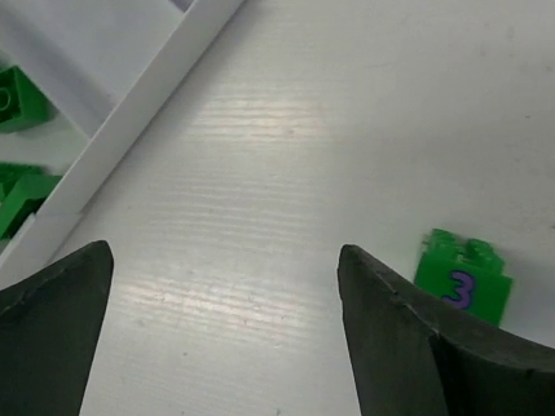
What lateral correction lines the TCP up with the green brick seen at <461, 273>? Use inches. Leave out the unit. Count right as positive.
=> 3.3
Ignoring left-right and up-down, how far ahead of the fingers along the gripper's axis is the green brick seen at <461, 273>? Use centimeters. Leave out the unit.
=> 1.2
